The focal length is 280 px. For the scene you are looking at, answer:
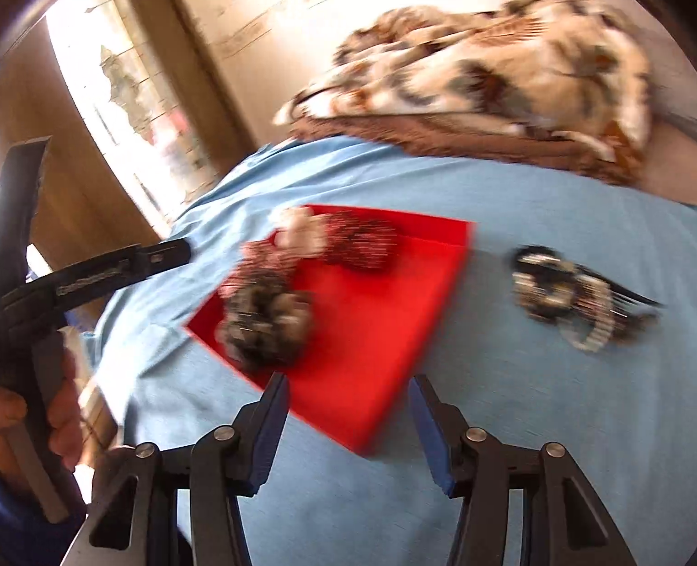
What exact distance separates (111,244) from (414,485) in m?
1.102

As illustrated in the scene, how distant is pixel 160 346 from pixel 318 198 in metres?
0.332

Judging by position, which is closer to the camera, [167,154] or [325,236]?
[325,236]

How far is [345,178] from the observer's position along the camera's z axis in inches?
19.17

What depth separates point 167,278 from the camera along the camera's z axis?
0.441 m

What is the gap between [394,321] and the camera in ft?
0.787

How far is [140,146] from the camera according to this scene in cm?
73.9

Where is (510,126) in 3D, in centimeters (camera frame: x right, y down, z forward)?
(26.8, -26.8, 35.7)

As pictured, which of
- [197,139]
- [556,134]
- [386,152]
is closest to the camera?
[556,134]

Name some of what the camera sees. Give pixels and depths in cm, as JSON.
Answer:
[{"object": "blue sheet", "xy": [536, 424], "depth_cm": 14.3}]

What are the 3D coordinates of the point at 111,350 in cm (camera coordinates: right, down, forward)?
(-42.8, 11.0, 35.9)

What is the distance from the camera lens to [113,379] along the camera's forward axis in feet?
0.998

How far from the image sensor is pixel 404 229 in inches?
12.37

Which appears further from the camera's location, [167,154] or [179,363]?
[167,154]

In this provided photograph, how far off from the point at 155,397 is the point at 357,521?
245 millimetres

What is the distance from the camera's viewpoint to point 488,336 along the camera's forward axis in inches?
8.12

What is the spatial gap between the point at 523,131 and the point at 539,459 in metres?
0.486

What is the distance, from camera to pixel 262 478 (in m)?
0.066
